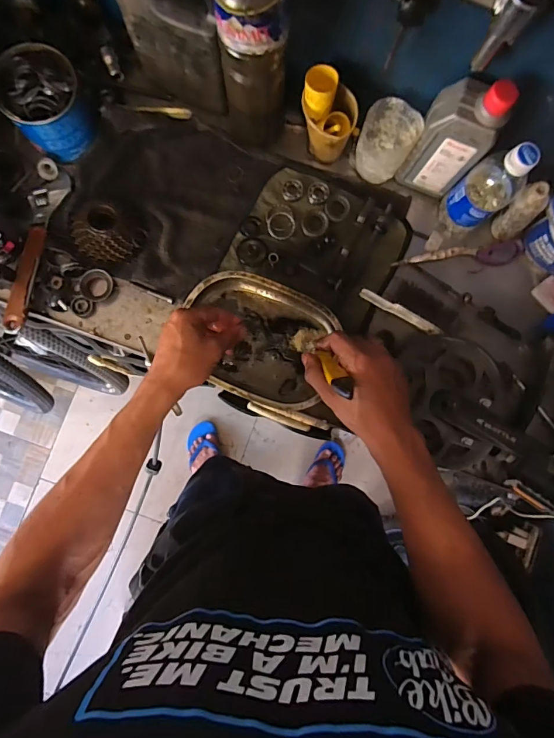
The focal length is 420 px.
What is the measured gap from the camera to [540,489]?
56.1 cm

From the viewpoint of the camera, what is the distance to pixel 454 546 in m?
0.40

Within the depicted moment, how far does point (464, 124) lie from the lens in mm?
474

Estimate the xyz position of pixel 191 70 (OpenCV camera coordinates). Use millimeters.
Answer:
(-109, -381, 530)

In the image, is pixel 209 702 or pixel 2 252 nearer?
pixel 209 702

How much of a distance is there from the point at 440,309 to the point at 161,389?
0.40 metres

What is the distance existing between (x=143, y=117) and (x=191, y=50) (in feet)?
0.42

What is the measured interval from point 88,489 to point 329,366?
0.905 ft

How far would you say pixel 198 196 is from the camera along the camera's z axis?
0.60 meters

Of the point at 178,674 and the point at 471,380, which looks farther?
the point at 471,380

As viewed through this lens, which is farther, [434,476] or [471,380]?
[471,380]

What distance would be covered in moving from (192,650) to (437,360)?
44.2 cm

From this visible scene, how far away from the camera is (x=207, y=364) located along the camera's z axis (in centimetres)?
45.9

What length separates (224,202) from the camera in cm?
60.1

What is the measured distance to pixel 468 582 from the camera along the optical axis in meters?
0.39

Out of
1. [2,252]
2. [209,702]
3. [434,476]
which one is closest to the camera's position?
[209,702]

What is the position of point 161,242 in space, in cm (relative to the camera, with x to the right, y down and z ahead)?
(-16.4, -17.9, 58.8)

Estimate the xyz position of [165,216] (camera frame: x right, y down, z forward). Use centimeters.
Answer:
(-15.8, -21.7, 59.2)

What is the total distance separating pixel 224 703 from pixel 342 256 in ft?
1.72

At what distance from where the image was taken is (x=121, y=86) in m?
0.60

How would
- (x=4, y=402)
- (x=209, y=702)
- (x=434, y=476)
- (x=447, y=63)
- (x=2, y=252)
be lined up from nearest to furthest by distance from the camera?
(x=209, y=702)
(x=434, y=476)
(x=447, y=63)
(x=2, y=252)
(x=4, y=402)

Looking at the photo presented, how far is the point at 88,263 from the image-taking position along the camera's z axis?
0.58 m

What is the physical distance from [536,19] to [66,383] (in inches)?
57.90
